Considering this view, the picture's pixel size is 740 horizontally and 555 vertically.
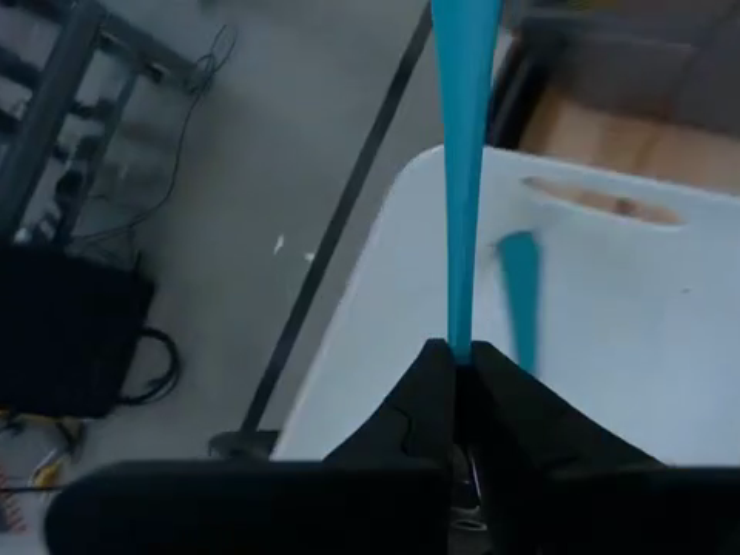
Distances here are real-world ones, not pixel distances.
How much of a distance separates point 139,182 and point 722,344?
2712mm

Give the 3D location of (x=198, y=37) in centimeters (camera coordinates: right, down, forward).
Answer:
(-83.8, -118.1, 255.6)

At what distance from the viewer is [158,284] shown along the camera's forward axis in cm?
216.9

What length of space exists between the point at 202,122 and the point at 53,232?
0.787 metres

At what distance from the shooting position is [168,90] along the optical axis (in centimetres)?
260.3

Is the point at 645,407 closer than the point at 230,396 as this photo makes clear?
Yes

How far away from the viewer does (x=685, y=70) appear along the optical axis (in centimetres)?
16.2

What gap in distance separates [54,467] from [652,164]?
2.738 metres

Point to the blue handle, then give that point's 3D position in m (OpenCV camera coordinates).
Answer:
[460, 335], at (0.019, 0.012, 0.101)

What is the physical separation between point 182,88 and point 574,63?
2.642 metres

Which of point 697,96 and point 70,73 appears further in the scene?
point 70,73

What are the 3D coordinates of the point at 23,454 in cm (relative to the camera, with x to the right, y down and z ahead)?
(-164.5, 84.7, 254.7)

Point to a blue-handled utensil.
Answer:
(457, 170)

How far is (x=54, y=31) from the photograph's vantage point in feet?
7.110

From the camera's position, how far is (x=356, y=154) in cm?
161.1

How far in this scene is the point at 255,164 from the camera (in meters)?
1.949

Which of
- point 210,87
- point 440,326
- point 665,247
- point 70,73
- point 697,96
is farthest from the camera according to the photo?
point 210,87

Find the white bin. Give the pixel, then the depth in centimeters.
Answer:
(666, 339), 18.7 centimeters

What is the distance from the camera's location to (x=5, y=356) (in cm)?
178.6

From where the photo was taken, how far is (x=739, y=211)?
12.0 centimetres
